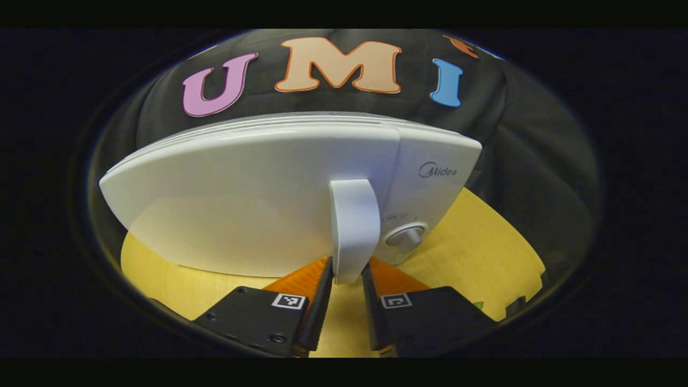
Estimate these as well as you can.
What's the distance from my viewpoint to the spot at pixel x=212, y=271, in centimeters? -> 17.1cm.
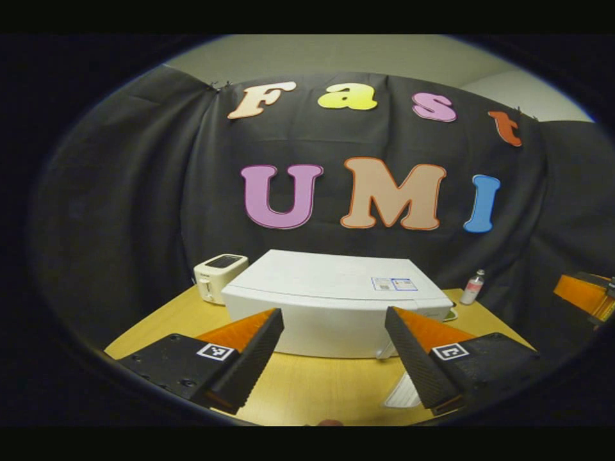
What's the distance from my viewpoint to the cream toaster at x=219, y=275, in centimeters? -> 57.7cm.
